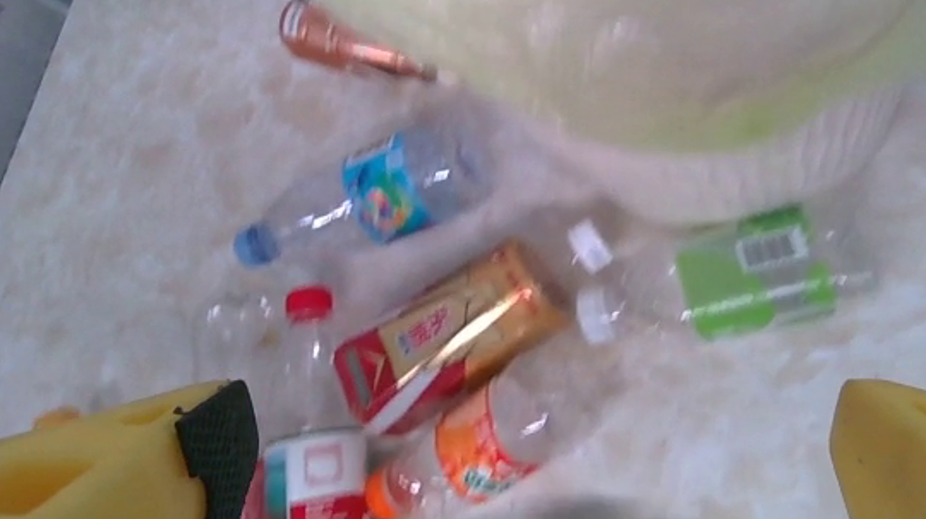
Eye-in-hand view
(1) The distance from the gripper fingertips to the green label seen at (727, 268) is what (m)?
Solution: 0.281 m
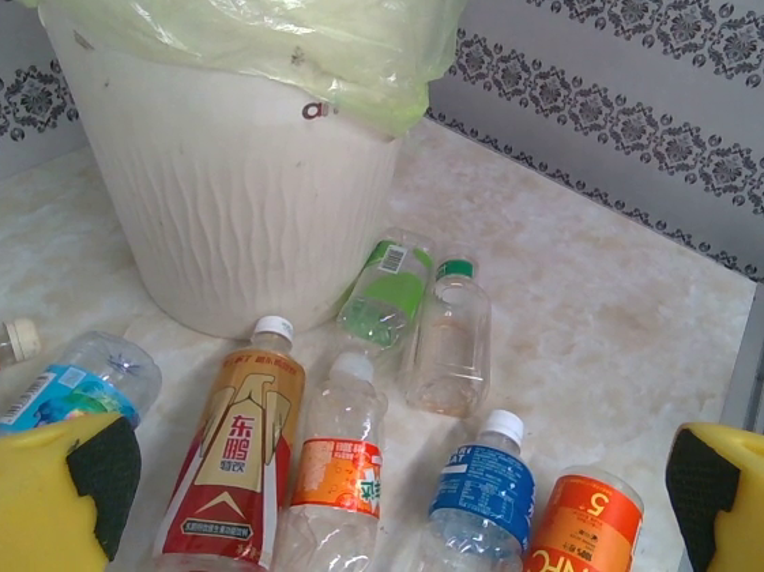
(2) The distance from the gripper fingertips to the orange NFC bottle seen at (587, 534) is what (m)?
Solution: 0.288 m
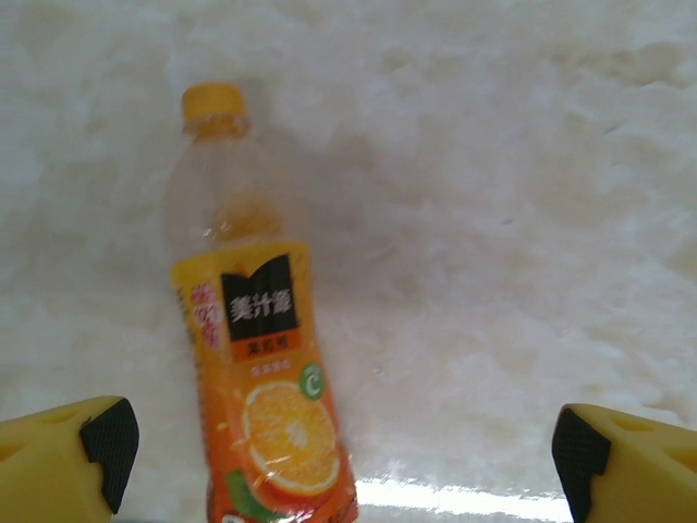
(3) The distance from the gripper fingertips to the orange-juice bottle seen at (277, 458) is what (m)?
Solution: 0.081 m
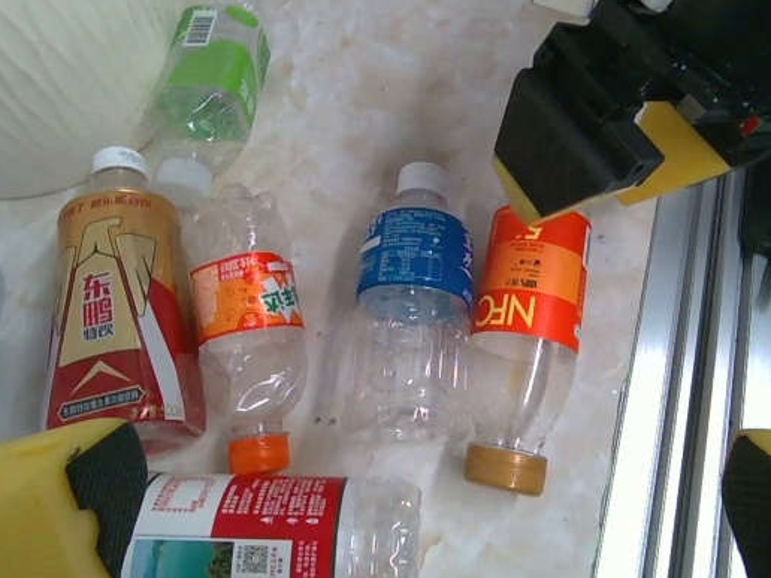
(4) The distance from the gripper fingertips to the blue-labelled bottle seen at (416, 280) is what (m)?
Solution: 0.209 m
